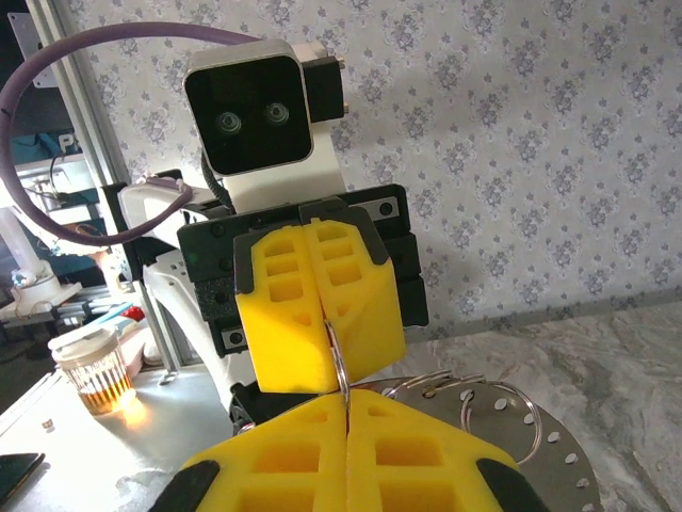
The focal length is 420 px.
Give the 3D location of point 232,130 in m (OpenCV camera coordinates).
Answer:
(-0.042, -0.048, 0.159)

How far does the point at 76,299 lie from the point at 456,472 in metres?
1.363

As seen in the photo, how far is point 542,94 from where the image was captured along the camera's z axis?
0.635 m

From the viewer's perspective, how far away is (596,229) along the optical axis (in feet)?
2.331

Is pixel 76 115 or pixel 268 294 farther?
pixel 76 115

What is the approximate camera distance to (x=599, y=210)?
69.8 centimetres

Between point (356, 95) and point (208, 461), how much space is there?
63.8cm

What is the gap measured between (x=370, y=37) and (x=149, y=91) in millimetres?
346

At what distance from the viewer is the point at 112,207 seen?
0.446 m

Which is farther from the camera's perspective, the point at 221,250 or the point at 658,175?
the point at 658,175

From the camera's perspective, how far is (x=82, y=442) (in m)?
0.619

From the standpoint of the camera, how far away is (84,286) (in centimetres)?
126.7

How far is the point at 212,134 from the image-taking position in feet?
0.518

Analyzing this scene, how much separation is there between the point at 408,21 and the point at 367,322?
61.3cm

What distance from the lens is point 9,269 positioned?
1.122 metres

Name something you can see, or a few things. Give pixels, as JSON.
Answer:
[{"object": "perforated metal disc", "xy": [512, 432]}, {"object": "keyring", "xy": [339, 361]}]

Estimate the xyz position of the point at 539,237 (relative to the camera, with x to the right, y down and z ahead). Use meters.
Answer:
(0.340, -0.033, 0.714)

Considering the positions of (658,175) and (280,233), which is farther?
(658,175)
